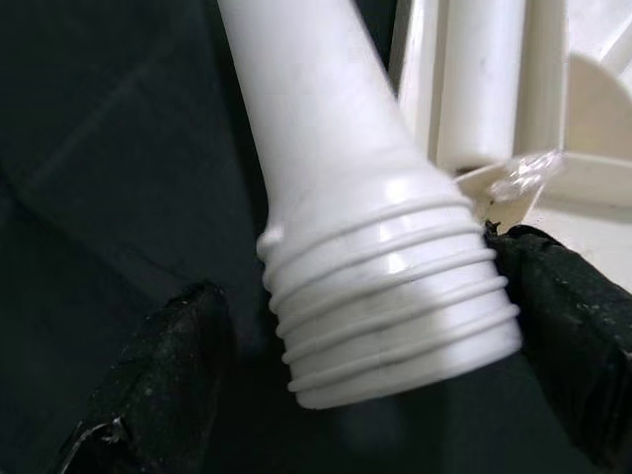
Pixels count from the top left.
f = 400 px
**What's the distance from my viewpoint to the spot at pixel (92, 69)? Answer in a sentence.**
The camera is separated from the spot at pixel (92, 69) by 5 inches.

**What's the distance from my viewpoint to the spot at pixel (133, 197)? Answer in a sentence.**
The camera is separated from the spot at pixel (133, 197) by 5 inches.

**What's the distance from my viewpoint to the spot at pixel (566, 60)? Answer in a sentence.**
The camera is separated from the spot at pixel (566, 60) by 4 inches.

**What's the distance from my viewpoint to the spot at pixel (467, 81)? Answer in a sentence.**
The camera is separated from the spot at pixel (467, 81) by 5 inches.

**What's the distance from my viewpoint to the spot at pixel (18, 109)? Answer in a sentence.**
The camera is separated from the spot at pixel (18, 109) by 5 inches.

